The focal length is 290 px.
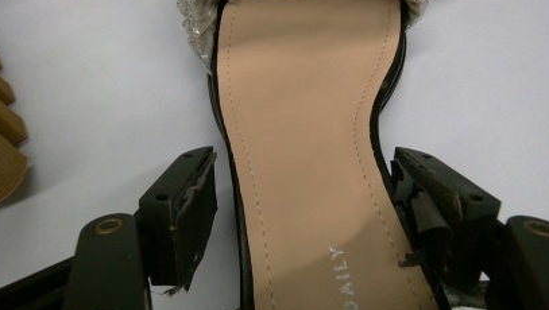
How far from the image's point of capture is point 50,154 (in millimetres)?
123

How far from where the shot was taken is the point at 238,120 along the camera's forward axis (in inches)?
4.11

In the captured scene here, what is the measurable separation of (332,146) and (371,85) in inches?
1.36

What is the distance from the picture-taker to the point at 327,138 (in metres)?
0.100

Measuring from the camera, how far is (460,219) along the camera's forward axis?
0.065 m

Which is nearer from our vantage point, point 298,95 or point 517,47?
point 298,95

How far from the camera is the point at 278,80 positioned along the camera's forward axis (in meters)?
0.113

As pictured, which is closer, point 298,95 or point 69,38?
point 298,95

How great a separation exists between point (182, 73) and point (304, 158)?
74 millimetres

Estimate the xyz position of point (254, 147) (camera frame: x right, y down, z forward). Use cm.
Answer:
(-0.7, -0.2, 9.7)

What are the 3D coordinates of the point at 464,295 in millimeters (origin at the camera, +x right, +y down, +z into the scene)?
(45, 33, 68)

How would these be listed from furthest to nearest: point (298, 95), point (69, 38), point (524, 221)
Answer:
point (69, 38)
point (298, 95)
point (524, 221)

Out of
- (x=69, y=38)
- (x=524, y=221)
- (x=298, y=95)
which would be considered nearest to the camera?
(x=524, y=221)

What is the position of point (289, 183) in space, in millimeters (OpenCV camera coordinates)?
(5, 9, 89)

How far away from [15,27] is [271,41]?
0.393 ft

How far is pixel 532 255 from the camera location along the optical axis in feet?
0.178

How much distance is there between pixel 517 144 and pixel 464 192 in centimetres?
9.0

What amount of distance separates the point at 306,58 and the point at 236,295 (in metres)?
0.097

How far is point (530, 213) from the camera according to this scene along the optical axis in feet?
0.399

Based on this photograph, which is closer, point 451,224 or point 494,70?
point 451,224

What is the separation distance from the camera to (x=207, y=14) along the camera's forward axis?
11.2 cm

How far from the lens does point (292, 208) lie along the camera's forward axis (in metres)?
0.084

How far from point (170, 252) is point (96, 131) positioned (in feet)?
0.277
